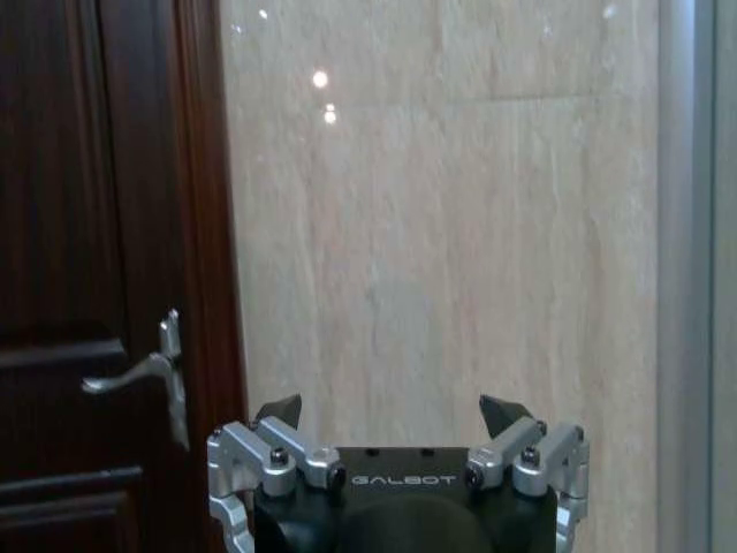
camera-to-point at (678, 236) distance (mm): 440
the point at (675, 345) camera range (mm): 450
closer: the point at (521, 422) or the point at (141, 407): point at (521, 422)
the point at (559, 72) distance from viewpoint (mm): 437
the point at (73, 350)–the point at (559, 72) distance (mm): 698
distance from camera to the point at (647, 395) (mm): 471
